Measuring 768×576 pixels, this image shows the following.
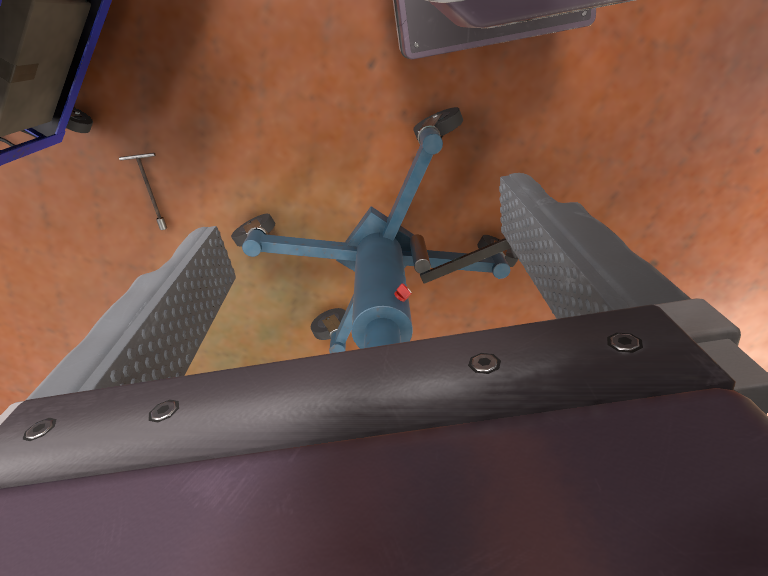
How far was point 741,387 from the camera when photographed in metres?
0.072

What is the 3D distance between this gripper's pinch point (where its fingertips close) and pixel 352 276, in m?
1.307

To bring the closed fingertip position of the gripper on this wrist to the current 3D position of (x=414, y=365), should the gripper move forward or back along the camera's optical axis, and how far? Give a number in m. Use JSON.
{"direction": "back", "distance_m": 0.113}

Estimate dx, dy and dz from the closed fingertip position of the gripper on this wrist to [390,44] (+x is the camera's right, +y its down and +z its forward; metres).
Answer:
(0.025, -0.590, 0.975)

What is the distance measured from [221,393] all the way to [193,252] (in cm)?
10.0

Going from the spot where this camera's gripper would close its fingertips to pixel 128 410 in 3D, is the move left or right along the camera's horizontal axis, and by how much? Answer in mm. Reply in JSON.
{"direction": "left", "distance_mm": 32}

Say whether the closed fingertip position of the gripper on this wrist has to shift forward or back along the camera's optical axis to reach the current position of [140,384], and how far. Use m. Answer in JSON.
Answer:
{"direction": "back", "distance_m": 0.105}

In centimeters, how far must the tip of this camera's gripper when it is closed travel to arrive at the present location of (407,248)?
106.1

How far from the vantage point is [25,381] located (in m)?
1.668

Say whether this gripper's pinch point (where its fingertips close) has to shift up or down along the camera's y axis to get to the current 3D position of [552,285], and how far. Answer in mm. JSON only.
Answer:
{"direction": "down", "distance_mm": 23}

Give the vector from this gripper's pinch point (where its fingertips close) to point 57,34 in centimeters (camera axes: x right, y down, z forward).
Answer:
(-65.8, -49.4, 75.5)

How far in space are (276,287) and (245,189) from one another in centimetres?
33.3

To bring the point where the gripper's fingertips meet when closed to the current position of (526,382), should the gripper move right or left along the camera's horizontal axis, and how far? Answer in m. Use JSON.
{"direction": "right", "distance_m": 0.029}

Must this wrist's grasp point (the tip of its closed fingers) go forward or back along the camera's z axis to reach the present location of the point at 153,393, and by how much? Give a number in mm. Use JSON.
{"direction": "back", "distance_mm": 107}

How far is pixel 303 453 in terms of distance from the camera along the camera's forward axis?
59mm

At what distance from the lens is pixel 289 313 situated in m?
1.552

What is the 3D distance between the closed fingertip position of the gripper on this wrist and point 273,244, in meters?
1.052

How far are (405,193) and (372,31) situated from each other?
1.355 feet

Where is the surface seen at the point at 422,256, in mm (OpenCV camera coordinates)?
(92, -75, 1097)

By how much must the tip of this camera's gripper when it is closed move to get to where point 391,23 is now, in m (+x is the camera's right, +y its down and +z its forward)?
(0.028, -0.630, 0.952)
